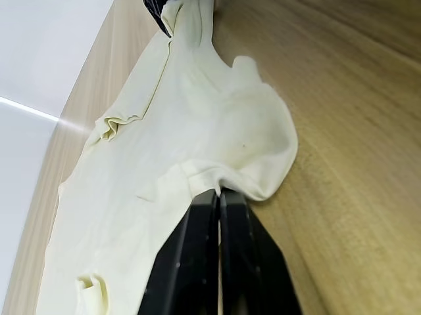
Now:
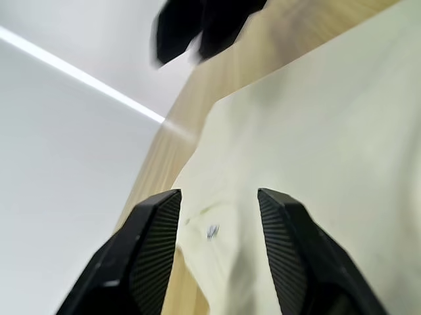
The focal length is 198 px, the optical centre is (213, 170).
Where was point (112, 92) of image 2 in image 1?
out of view
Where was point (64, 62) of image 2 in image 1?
out of view
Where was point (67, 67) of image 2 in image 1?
out of view
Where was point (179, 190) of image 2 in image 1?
moved
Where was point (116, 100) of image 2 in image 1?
out of view
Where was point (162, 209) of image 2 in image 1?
on the gripper
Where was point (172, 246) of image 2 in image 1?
on the gripper
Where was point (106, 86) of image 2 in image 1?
out of view
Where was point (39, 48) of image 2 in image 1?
out of view
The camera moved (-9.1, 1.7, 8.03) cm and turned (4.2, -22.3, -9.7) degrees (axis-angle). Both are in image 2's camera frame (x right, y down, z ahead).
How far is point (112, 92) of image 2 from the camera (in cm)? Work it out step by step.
Match in image 1: out of view, so can't triangulate
Depth ≈ 88.0 cm
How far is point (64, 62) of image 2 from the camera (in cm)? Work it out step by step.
Match in image 1: out of view, so can't triangulate
Depth ≈ 81.2 cm
